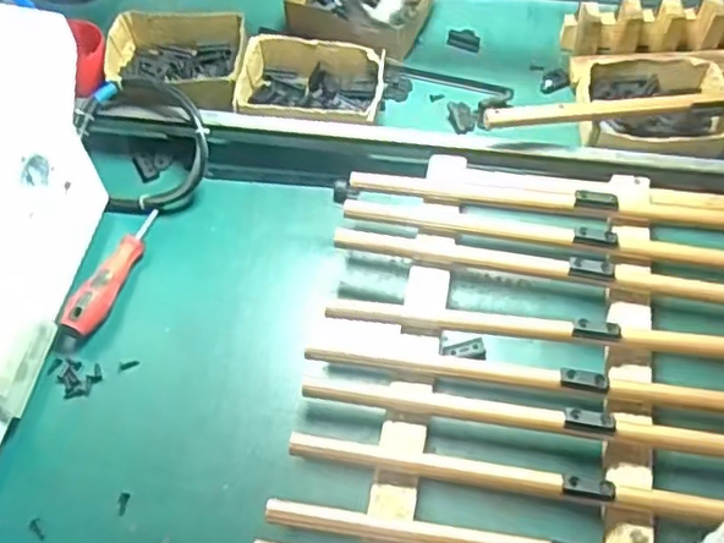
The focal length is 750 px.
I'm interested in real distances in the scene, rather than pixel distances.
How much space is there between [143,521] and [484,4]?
0.648 metres

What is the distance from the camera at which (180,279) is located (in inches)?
27.34

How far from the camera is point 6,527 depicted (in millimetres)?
576

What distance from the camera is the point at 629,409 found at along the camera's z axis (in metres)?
0.568

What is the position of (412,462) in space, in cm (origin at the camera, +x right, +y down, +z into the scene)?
(3.8, 14.2, 55.7)

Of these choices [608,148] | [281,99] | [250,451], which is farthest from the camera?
[281,99]

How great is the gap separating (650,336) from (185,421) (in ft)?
1.261

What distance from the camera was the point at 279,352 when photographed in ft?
2.153

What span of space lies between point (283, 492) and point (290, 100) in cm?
39.5

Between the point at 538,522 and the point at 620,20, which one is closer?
the point at 538,522

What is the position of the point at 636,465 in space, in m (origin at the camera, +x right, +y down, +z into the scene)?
(0.199, 0.141, 0.545)

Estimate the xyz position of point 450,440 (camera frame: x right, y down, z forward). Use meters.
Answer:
(0.070, 0.135, 0.597)

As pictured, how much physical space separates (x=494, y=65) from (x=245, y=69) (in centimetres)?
27.0

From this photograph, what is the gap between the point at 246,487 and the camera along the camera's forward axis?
59.8 cm

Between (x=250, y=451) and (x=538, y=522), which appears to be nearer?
(x=538, y=522)

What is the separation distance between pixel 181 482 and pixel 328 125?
35.2 cm

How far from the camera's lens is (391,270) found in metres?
0.687

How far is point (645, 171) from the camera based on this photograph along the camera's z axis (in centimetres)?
69.1

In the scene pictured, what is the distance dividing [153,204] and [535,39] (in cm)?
44.9

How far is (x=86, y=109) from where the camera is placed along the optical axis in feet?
2.323

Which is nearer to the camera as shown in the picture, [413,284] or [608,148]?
[413,284]

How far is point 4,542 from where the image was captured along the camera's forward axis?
1.873 feet

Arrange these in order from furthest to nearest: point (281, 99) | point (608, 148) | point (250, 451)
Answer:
point (281, 99)
point (608, 148)
point (250, 451)
